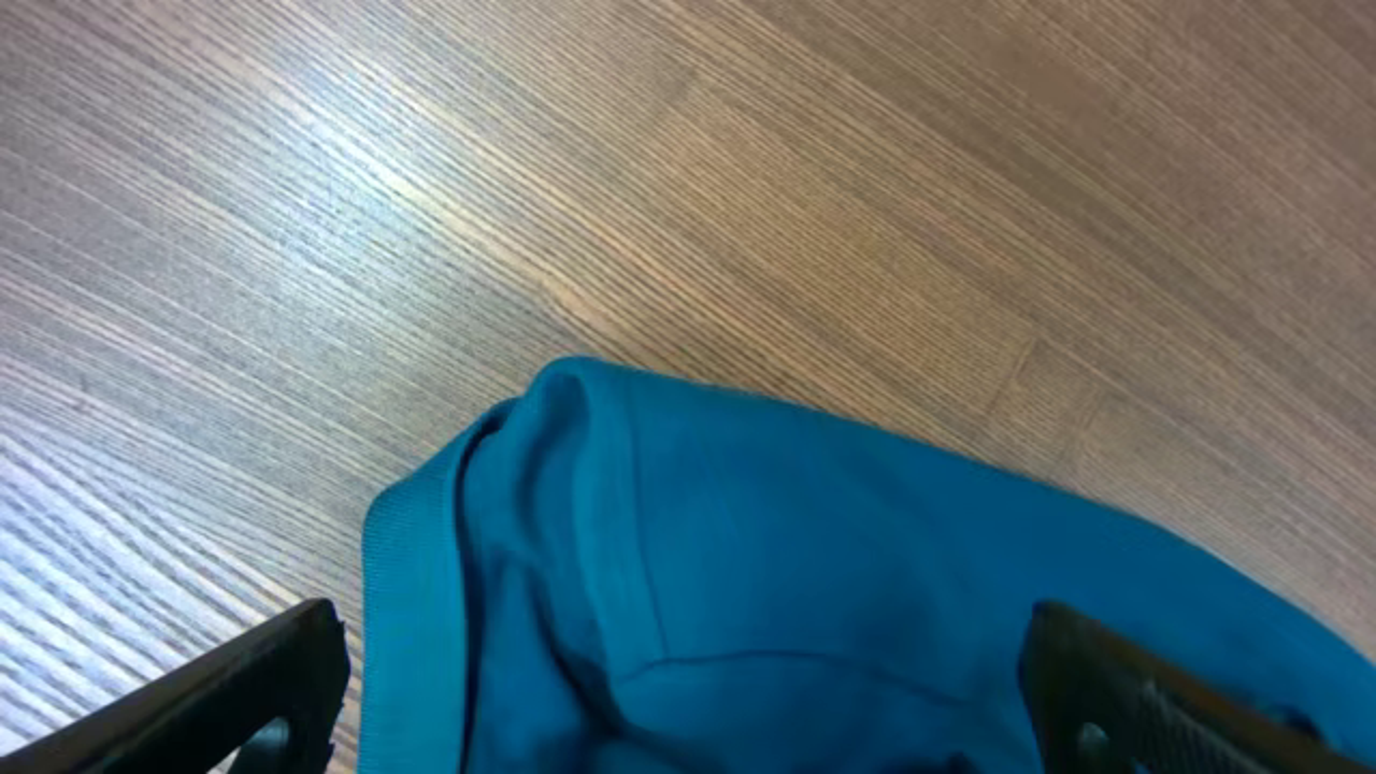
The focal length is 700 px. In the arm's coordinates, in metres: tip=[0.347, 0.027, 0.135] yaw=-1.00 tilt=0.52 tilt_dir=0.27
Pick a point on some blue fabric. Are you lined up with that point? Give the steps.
Blue fabric: at (699, 581)
Where the gripper would land: (613, 505)
Offset right in the image ≈ 0.030 m
Offset up in the image ≈ -0.026 m
Image right, in the arm's axes = (cos(yaw), sin(yaw)) = (cos(-1.00), sin(-1.00)) = (0.540, -0.841)
Image up, in the arm's axes = (-sin(yaw), cos(yaw)) = (0.841, 0.540)
Move = offset right × image right + offset up × image up = 0.030 × (0.540, -0.841) + (-0.026) × (0.841, 0.540) = (-0.006, -0.039) m
Target = tip + move = (0.347, 0.027) + (-0.006, -0.039) = (0.341, -0.012) m
Length of the move = √((-0.006)² + (-0.039)²) = 0.039 m
Lined up (within 0.02 m)? 0.039 ≥ 0.02, so no
